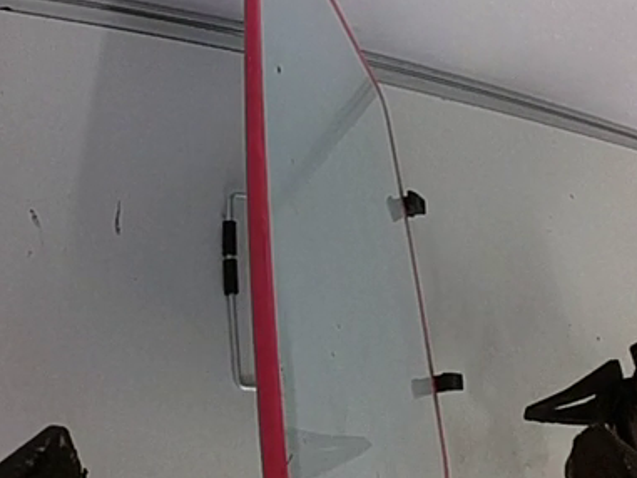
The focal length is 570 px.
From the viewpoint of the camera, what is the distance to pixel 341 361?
23.0cm

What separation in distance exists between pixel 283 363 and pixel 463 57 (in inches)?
21.65

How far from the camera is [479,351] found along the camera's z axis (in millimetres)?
480

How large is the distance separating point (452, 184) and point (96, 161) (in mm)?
334

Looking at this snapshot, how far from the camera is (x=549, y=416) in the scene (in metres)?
0.409

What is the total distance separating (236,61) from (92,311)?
0.896ft

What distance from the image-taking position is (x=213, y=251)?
43.0cm

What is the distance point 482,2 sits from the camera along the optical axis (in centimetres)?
55.0

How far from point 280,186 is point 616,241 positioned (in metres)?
0.551

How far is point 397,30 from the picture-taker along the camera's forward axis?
1.923 feet

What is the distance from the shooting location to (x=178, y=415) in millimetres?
370

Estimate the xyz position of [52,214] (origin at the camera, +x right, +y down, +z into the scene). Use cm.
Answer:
(-19.7, -1.4, 39.2)

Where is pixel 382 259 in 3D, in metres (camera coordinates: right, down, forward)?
(0.040, 0.013, 0.362)

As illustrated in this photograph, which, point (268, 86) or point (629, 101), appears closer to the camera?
point (268, 86)

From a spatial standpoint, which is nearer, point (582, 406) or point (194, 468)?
point (194, 468)

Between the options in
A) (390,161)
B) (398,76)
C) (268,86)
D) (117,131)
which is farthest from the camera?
(398,76)

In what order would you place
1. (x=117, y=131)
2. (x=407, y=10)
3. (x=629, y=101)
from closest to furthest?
(x=117, y=131) → (x=407, y=10) → (x=629, y=101)

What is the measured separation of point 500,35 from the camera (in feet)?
1.957

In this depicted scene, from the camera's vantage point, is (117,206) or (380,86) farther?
(380,86)

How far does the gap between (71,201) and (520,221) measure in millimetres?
429

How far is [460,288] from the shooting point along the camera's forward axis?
50.1cm

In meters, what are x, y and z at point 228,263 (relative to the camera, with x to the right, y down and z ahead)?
(-0.068, 0.019, 0.427)

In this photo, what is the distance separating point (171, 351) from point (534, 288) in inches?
13.76
